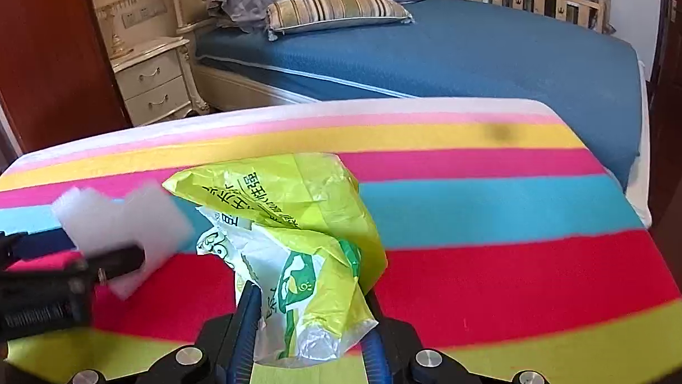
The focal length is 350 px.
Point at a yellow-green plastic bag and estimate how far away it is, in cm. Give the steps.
Pixel: (293, 228)
Endpoints: (235, 276), (366, 208)
Span in the image = √((366 - 235)² + (276 - 208)²) = 148 px
Actual span ≈ 4.7 cm
Depth = focal length · actual span / span in the image = 350 · 4.7 / 148 = 11.1 cm
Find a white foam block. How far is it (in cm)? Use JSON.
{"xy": [100, 223], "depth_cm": 16.9}
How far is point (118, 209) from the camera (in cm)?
17.6
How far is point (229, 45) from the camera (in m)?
1.400
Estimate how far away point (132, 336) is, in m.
0.174
